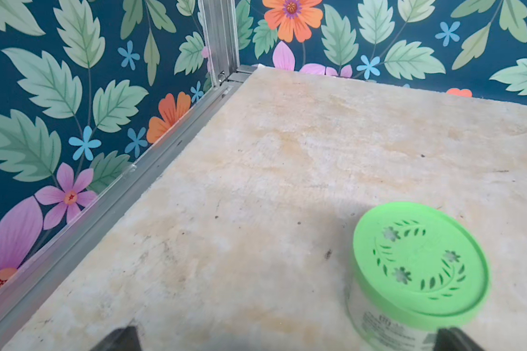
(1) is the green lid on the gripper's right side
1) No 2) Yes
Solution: 2
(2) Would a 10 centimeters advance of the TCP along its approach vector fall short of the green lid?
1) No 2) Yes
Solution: 1
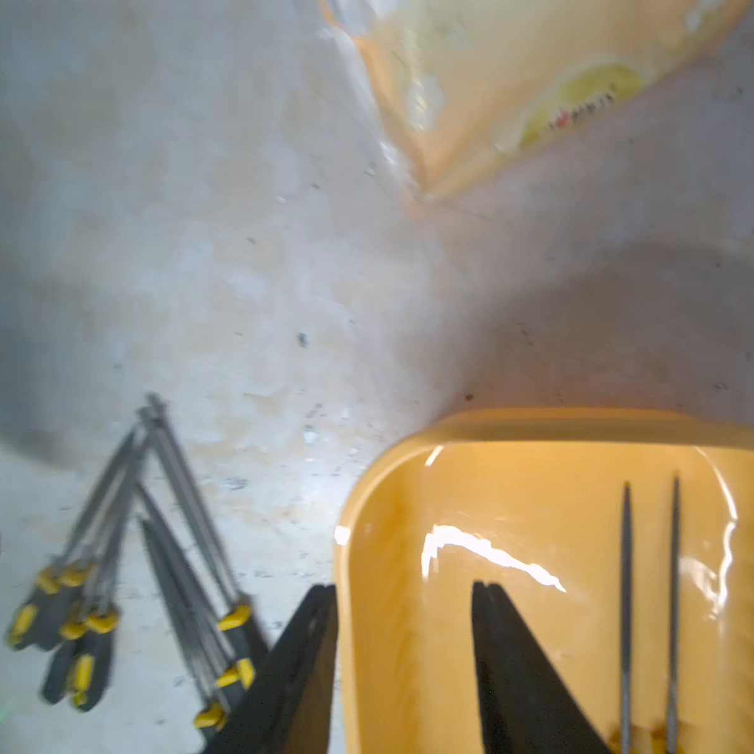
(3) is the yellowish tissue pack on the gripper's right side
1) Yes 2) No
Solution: 1
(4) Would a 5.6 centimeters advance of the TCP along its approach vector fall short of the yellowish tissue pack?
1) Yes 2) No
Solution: 1
